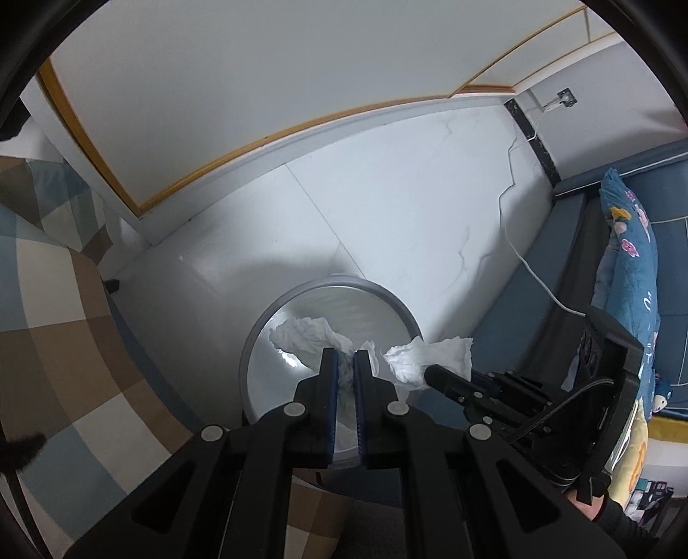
- Depth estimate for the spot at (481, 187), please. Give it in millimeters.
= 724
- the depth at the spot at (324, 184)? Give it in millimeters.
= 519
- Please report the distance between the lens and the spot at (237, 114). Give it in millimeters.
= 246
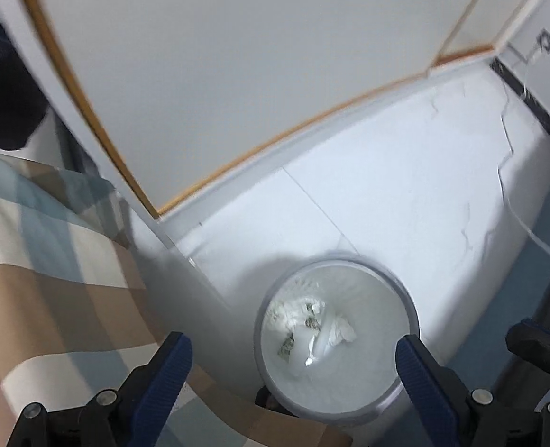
- Depth estimate for the spot at (309, 71), please. Give it in millimeters.
= 408
- the depth at the spot at (492, 333)? Give it in millimeters.
= 441
- Please report the distance between the lens and the spot at (349, 317). Give it in millimeters.
= 525
